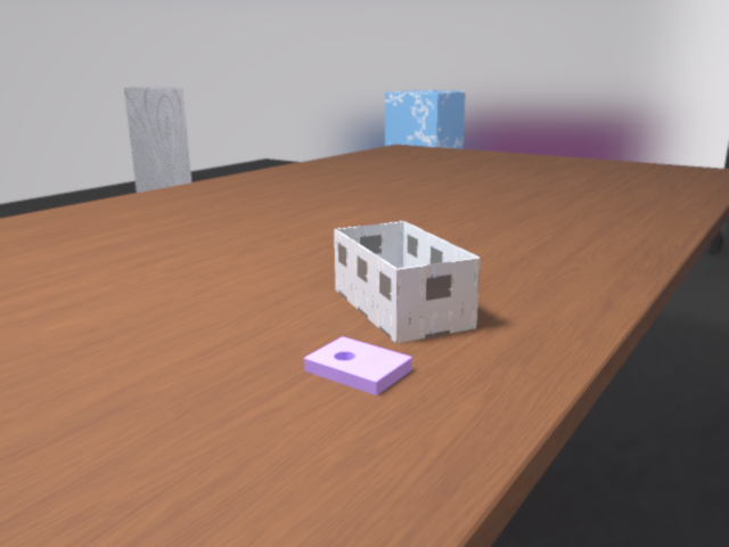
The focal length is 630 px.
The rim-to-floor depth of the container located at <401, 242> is 7 cm.
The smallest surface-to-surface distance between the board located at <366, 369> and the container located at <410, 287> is 4 cm.
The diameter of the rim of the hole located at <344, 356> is 2 cm.
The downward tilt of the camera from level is 18 deg.
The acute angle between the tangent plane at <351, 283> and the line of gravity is 0 deg.
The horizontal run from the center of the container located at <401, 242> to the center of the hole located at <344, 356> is 14 cm.
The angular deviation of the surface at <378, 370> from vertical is 89 deg.
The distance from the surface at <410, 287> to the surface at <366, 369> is 10 cm.
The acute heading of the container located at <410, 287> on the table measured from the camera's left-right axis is 67 deg.
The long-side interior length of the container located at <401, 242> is 15 cm.
